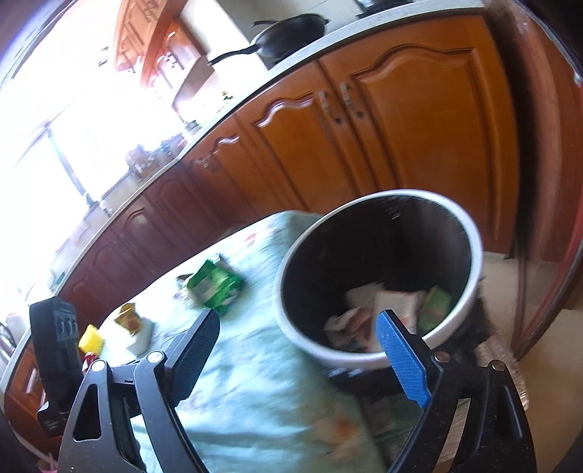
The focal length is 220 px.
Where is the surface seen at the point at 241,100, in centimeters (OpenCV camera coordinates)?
(-20.3, -55.0, 67.5)

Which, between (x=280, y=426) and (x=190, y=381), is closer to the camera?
(x=190, y=381)

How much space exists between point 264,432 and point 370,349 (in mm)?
142

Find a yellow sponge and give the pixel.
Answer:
[91,338]

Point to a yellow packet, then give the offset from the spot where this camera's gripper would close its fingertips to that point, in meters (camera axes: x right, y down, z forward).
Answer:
[128, 320], offset (-0.311, 0.095, 0.183)

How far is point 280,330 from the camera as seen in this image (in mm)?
210

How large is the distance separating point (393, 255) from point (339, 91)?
0.476 metres

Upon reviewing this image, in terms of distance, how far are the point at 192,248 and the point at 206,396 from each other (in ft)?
5.196

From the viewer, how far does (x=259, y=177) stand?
1018mm

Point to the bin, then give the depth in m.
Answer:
[310,346], 0.158 m

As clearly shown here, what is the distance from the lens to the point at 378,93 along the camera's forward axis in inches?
17.02

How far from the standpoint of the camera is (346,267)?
0.299m

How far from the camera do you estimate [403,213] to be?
0.247 metres

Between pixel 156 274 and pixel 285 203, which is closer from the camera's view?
pixel 285 203

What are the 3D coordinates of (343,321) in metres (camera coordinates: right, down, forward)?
(0.055, 0.083, 0.249)

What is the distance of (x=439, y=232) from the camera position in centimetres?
21.6

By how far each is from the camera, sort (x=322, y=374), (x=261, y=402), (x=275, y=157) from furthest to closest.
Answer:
1. (x=275, y=157)
2. (x=322, y=374)
3. (x=261, y=402)

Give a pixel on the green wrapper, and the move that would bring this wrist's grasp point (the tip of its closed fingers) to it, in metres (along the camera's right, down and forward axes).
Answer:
(215, 287), offset (-0.112, 0.016, 0.163)

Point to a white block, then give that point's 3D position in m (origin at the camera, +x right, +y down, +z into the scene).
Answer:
[140,335], at (-0.286, 0.158, 0.318)

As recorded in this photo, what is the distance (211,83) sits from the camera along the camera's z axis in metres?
1.374

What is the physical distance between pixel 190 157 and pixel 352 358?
151.8 centimetres

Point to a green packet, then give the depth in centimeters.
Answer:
[435, 302], 24.2 centimeters

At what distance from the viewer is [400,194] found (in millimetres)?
236
